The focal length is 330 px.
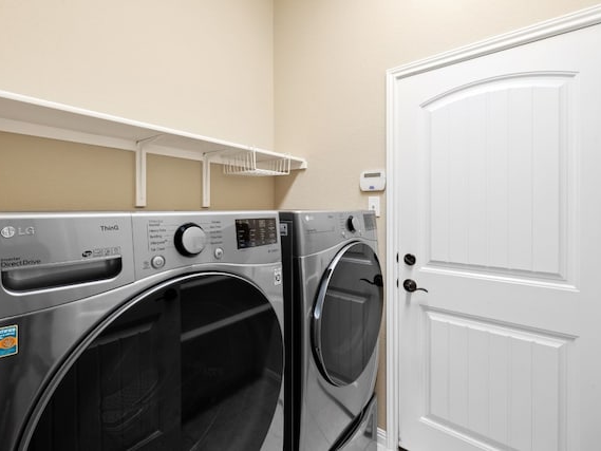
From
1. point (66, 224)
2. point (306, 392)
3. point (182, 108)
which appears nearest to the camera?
point (66, 224)

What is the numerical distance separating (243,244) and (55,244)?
1.42 ft

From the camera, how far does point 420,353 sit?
1.73m

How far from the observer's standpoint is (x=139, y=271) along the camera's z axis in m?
0.68

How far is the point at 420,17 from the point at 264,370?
1830 mm

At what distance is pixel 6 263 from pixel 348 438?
4.60 feet

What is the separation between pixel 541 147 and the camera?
4.60 ft

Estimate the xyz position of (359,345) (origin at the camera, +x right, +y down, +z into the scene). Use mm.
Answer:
(258, 526, 1432)

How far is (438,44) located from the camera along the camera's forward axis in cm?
165

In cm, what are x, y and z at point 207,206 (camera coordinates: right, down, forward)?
(-53, -11, 186)

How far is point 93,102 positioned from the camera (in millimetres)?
1382

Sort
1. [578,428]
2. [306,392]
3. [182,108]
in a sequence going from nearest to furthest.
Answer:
[306,392] → [578,428] → [182,108]

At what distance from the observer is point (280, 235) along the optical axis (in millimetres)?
1132

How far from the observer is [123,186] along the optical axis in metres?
1.50

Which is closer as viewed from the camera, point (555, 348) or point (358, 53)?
point (555, 348)

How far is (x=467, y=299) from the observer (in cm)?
158

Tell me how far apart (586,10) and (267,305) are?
5.42ft

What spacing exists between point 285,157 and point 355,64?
0.68m

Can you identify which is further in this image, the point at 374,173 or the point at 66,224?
the point at 374,173

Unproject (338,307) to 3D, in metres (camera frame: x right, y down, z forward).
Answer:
(0.15, 0.32, 1.27)

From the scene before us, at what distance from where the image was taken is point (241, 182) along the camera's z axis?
2091 millimetres

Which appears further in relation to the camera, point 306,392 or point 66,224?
point 306,392

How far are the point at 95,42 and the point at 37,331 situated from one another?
1.35m
